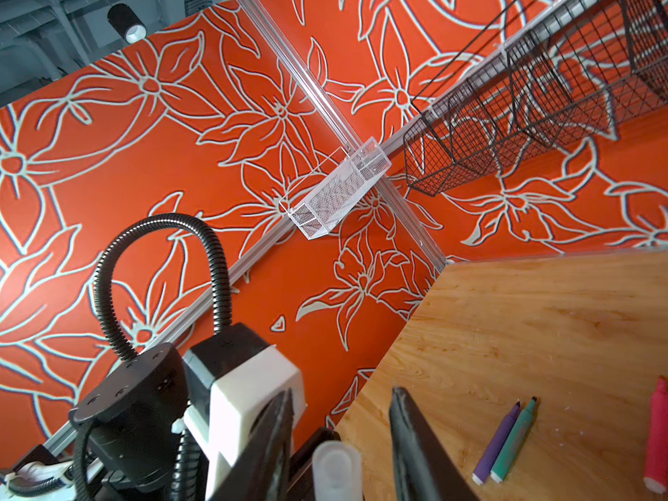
Is the point at (95, 436) less than 11 cm away from where the picture was taken?
No.
I'd like the distance from the camera to the point at (278, 418). Measure in centimetres. Roughly is fine. Tell me briefly.
8 cm from the camera.
How much distance separates the camera from the pink pen seen at (657, 437)? Measure in centimetres. Roughly is fine. Tell me briefly.
I'd estimate 30 cm.
Of the purple pen seen at (497, 443) and the point at (518, 153), which is a longer way from the camera? Tell me briefly.
The farther one is the point at (518, 153).
